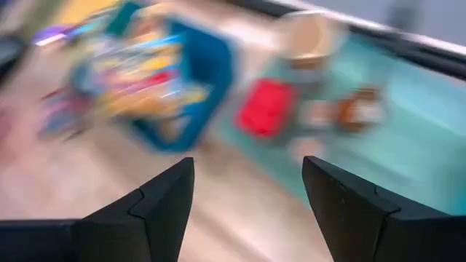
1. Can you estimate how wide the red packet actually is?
6 centimeters
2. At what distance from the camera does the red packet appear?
26 centimeters
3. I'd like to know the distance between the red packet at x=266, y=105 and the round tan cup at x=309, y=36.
8 centimeters
